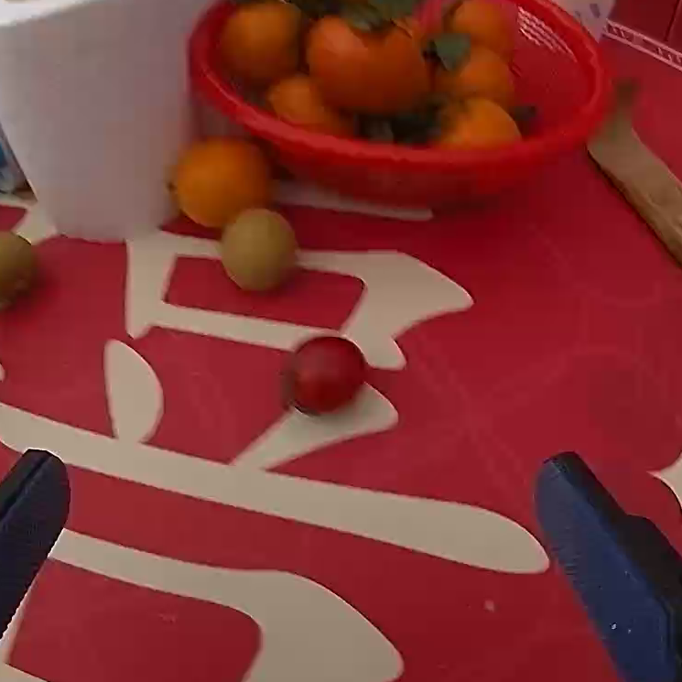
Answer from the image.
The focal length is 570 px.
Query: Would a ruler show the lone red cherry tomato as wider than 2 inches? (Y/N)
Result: N
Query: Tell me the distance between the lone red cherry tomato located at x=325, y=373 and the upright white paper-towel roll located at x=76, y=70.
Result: 4.6 inches
